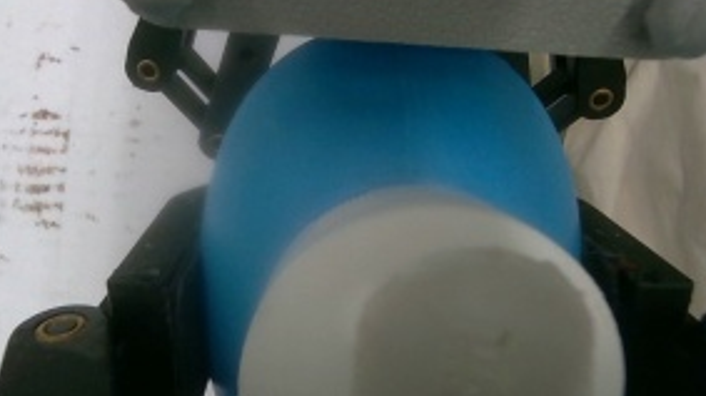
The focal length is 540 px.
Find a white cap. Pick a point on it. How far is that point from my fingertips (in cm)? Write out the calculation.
Where the fingertips would meet: at (368, 218), depth ≈ 11.2 cm
White cap: at (430, 374), depth ≈ 5.5 cm
Forward = object depth − fingertip depth = 5.5 − 11.2 = -5.7 cm
Right of the fingertips ≈ 0.1 cm
Down from the fingertips ≈ 1.2 cm
Distance = √(forward² + right² + down²) = √((-5.7)² + 0.1² + 1.2²) = 5.8 cm
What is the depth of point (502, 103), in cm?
8.2
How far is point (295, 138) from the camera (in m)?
0.078
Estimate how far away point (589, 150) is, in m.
0.424
